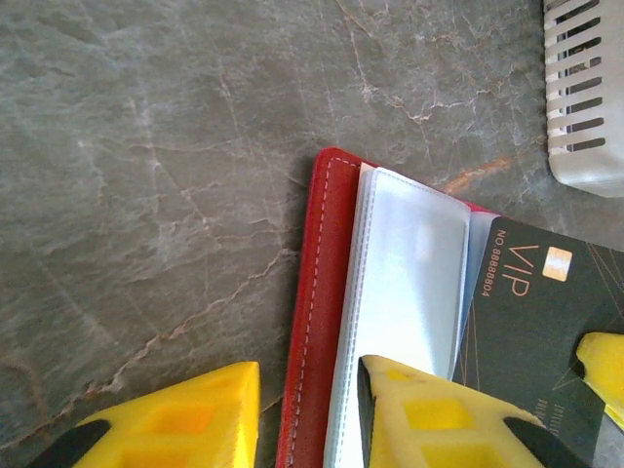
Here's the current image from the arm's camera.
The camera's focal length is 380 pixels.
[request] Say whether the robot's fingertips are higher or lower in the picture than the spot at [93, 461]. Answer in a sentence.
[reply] The robot's fingertips are higher in the picture.
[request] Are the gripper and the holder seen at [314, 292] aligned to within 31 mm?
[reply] Yes
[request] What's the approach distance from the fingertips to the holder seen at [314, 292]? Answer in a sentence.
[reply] Depth-wise, along the approach, the holder seen at [314, 292] lies in front of the fingers by 15 mm.
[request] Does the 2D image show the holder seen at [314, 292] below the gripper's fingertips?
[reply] No.
